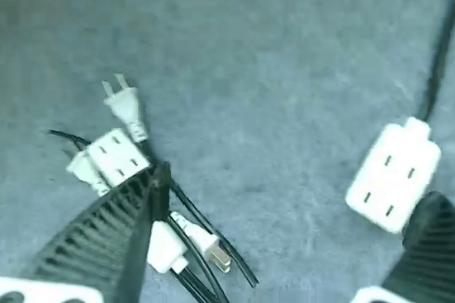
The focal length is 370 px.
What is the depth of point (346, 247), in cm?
23.3
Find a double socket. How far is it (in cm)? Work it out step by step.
Pixel: (394, 175)
Endpoints: (368, 219), (425, 122)
Size in pixels = √((425 - 368)² + (219 - 122)²) = 113 px
Physical size ≈ 6.5 cm
Distance from the camera = focal length × physical size / size in pixels = 370 × 6.5 / 113 = 21.3 cm
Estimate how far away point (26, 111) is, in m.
0.36
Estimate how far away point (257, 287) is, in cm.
26.0
